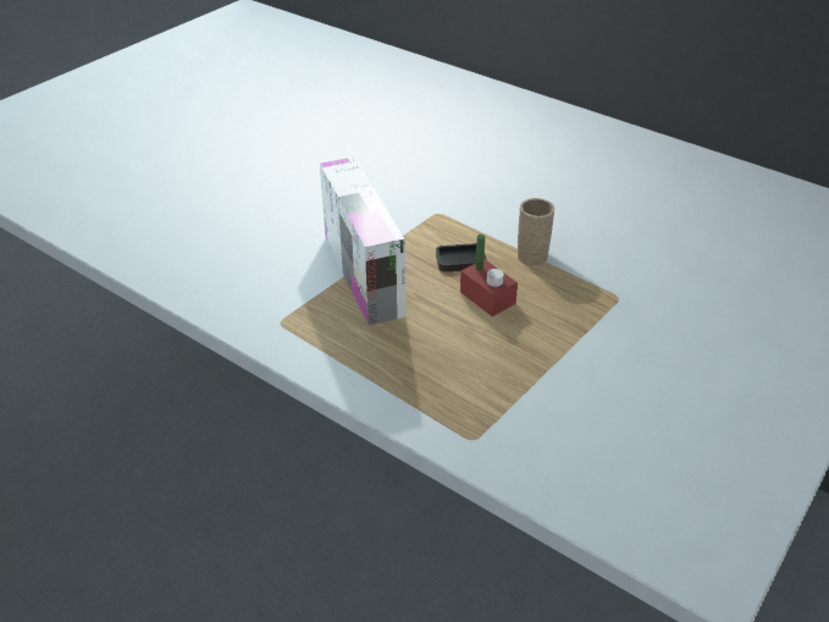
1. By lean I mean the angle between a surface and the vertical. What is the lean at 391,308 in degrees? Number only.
0
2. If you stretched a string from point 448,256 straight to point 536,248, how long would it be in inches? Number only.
5
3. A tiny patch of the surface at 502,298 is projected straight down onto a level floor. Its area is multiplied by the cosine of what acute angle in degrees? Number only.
89
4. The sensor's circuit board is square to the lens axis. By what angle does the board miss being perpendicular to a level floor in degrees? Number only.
41
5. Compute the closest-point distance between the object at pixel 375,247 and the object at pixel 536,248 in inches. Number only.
8
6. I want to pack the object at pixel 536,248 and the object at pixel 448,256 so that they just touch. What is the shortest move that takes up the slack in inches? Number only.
2
